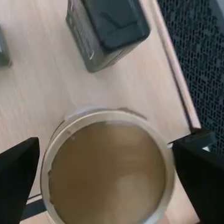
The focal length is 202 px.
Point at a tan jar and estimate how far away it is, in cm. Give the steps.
Location: (107, 167)
Edges: (42, 165), (174, 165)
Apparent size = 174 - 42 = 132 px
Physical size ≈ 6.0 cm
Depth = focal length × physical size / apparent size = 202 × 6.0 / 132 = 9.2 cm
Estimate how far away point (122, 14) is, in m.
0.109
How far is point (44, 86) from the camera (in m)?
0.187
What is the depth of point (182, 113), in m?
0.204
